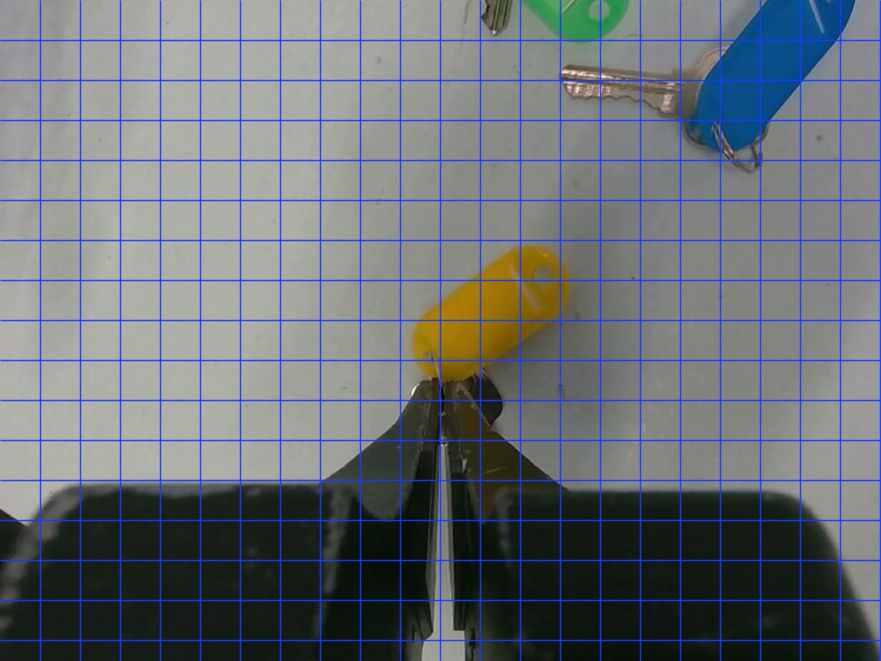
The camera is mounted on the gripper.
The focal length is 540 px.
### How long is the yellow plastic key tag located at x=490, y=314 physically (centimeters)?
4.9 centimetres

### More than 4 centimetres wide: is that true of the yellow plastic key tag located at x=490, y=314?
No

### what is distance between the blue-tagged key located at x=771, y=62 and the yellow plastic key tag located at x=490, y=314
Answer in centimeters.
8.7 centimetres

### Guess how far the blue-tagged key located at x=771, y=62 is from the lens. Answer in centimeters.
12.0 centimetres

